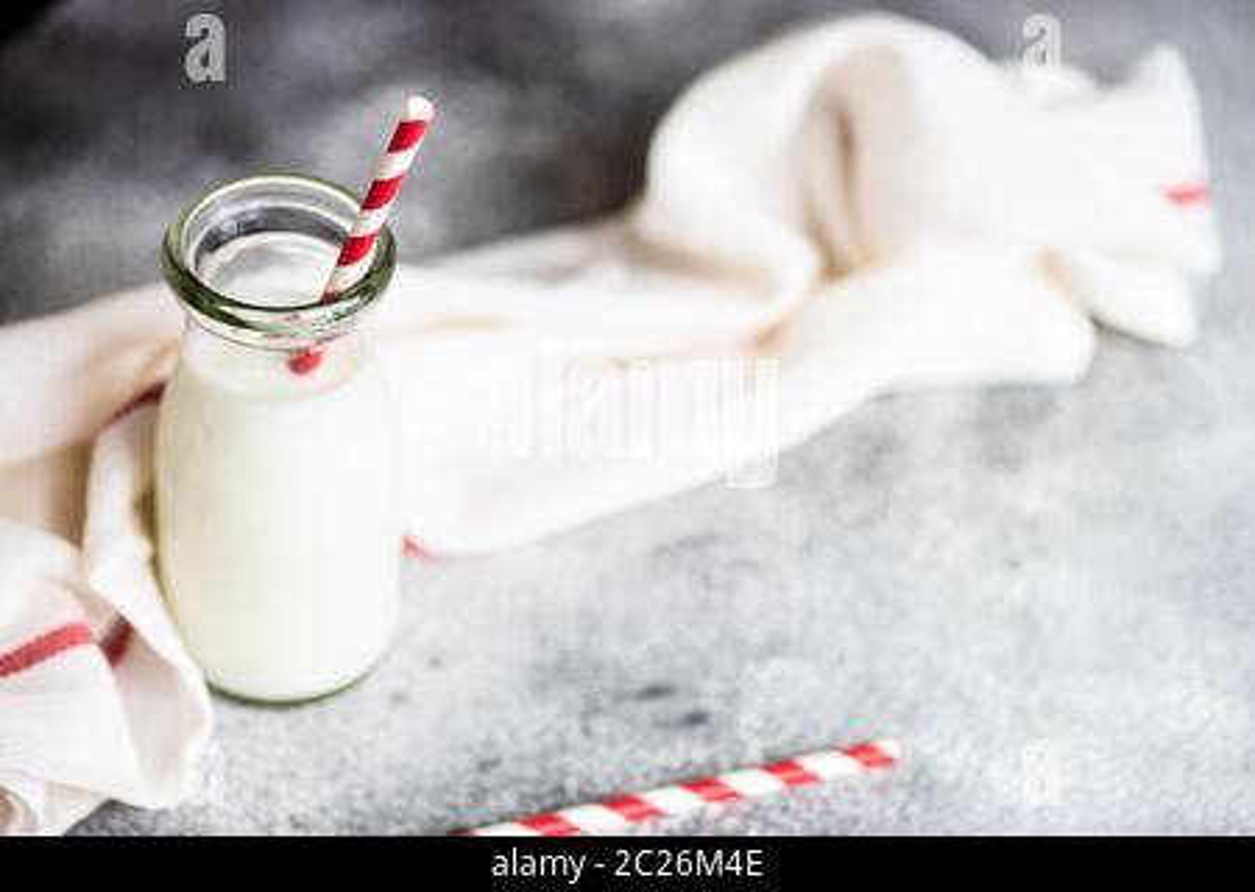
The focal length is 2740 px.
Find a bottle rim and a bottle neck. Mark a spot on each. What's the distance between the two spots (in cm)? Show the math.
Bottle rim: pixel (266, 313), depth ~ 65.3 cm
Bottle neck: pixel (269, 360), depth ~ 68.7 cm
Difference in the image plane ~ 1.1 cm
Depth difference = 68.7 - 65.3 = 3.4 cm
Straight-line distance = sqrt(difference in the image plane**2 + depth difference**2) = sqrt(1.1**2 + 3.4**2) = 3.6 cm
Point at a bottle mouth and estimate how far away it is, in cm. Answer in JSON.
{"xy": [271, 227], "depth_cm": 69.8}
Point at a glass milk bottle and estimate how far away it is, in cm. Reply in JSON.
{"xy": [274, 444], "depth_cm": 68.2}
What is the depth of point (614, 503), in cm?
80.7
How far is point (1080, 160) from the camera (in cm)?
86.4
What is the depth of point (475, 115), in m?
0.93
